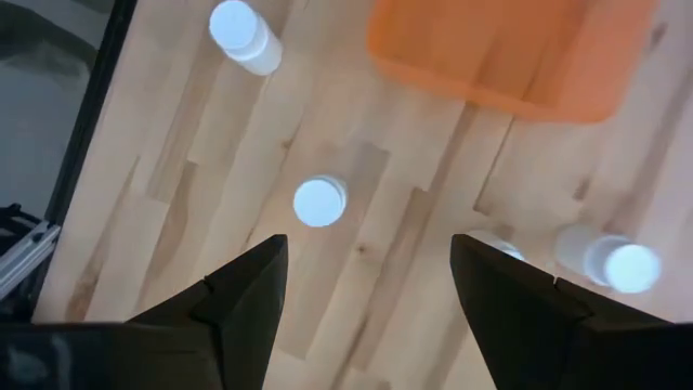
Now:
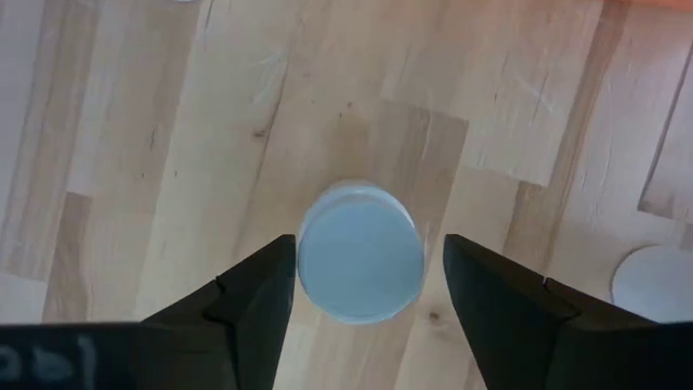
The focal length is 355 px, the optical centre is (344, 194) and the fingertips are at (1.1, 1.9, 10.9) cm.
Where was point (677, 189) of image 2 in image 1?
[494, 202]
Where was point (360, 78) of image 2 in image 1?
[338, 125]
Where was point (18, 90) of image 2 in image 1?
[171, 108]
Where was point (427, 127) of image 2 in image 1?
[369, 152]
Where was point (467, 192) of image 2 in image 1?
[386, 188]
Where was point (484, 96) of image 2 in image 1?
[400, 140]
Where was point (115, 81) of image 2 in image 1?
[218, 110]
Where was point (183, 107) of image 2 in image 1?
[249, 128]
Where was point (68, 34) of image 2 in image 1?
[199, 83]
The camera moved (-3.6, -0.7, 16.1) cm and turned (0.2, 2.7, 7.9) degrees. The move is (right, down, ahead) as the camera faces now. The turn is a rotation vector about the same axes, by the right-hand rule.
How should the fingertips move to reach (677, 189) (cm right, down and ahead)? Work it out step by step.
In image 1: (494, 202)
Lens distortion: small
With the camera's turn undone = (494, 202) rotated by (-0.2, -2.7, -7.9) degrees = (474, 184)
Parallax in x = 474 - 677 = -203 px
Pixels from centre = 474 - 344 = 130 px
Depth = (focal length * move right - pixels from centre * move ahead) / parallax = (355 * (-3.6) - 130 * 16.1) / (-203) = (-1278 - 2093) / (-203) = -3371 / (-203) = 16.6 cm
Right of the camera ~ 15.8 cm
Down from the camera ~ -0.3 cm
Offset = (right, down, depth) - fingertips = (15.8, -0.3, 16.6) - (1.1, 1.9, 10.9) = (14.7, -2.2, 5.7) cm
If I closed now, would that point be between the fingertips? no
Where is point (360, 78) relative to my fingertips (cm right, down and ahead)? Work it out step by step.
In image 1: (338, 125)
Lens distortion: small
With the camera's turn undone = (338, 125) rotated by (-0.2, -2.7, -7.9) degrees = (312, 129)
Parallax in y = 129 - 78 = 51 px
Pixels from centre = 129 - 194 = -65 px
Depth = (focal length * move down - pixels from centre * move ahead) / parallax = (355 * (-0.7) - (-65) * 16.1) / 51 = (-248.5 - (-1046.5)) / 51 = 798 / 51 = 15.6 cm
Right of the camera = (x - centre x) * depth / focal length = (360 - 344) * 15.6 / 355 = 0.7 cm
Down from the camera = (y - centre y) * depth / focal length = (78 - 194) * 15.6 / 355 = -5.1 cm
Offset = (right, down, depth) - fingertips = (0.7, -5.1, 15.6) - (1.1, 1.9, 10.9) = (-0.4, -7.0, 4.7) cm
If I closed now, would that point be between the fingertips? no
